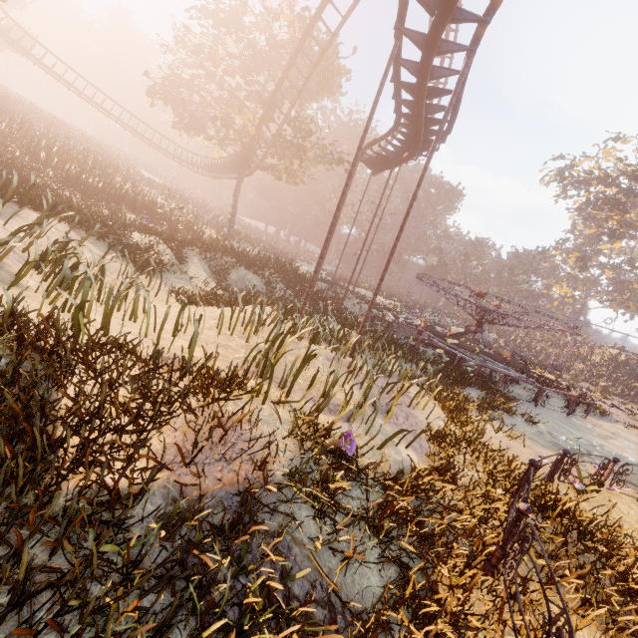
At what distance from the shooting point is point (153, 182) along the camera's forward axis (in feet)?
107

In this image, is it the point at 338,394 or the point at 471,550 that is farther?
the point at 338,394

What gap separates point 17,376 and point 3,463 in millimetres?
1660

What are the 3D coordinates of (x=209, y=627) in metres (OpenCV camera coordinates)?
(-0.77, 2.17, 2.25)

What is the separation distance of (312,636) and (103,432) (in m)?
2.66

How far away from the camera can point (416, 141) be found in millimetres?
12484

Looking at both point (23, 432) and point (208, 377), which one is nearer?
point (23, 432)

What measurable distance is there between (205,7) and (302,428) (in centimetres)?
3116

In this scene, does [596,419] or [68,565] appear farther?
[596,419]

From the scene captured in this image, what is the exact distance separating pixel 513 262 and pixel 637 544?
73.9 meters

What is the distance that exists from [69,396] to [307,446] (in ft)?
9.71

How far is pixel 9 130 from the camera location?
18656mm

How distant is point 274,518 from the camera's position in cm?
341

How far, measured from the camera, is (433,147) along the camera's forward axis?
940 centimetres

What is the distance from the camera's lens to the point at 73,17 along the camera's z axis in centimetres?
7288

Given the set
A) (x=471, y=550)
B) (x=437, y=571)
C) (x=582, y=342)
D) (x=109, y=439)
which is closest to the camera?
(x=109, y=439)

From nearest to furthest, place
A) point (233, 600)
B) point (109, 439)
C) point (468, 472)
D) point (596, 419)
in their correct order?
point (233, 600) → point (109, 439) → point (468, 472) → point (596, 419)

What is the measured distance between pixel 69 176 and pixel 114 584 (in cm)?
2089

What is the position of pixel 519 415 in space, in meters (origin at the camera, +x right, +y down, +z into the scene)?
(7.63, 3.65, 12.11)

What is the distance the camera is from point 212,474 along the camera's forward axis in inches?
132

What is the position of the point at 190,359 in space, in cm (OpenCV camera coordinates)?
(-192, 61, 479)

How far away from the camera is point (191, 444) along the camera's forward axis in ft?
11.7

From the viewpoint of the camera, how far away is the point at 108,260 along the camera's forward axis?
35.8 feet
